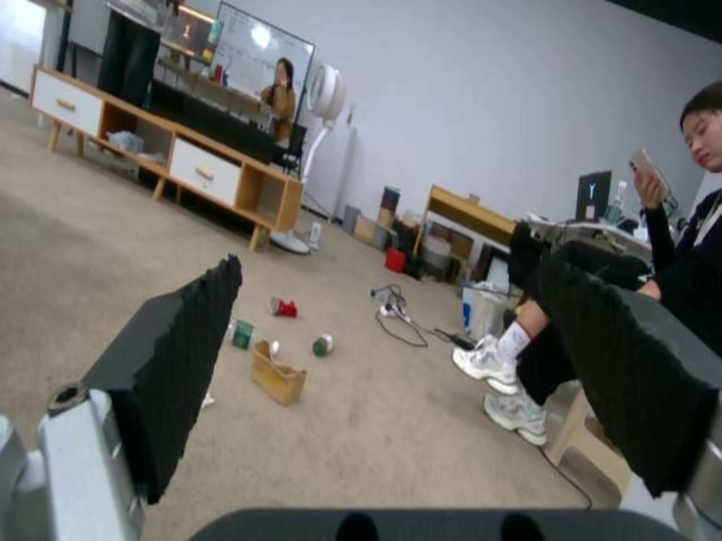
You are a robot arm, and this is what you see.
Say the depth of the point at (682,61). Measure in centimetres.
About 464 centimetres.
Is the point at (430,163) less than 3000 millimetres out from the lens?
no
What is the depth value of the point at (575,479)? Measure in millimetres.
1312 millimetres from the camera.
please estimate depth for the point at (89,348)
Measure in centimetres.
Depth: 89 centimetres.
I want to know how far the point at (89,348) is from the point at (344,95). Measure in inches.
It's about 82 inches.
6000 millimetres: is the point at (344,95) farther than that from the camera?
no
